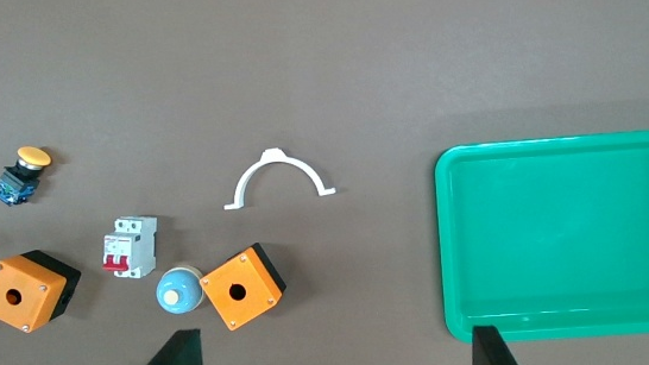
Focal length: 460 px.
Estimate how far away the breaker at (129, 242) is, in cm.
59.8
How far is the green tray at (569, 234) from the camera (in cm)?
60.2
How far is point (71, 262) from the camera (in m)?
0.65
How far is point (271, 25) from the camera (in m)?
0.61
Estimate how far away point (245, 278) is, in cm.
57.5
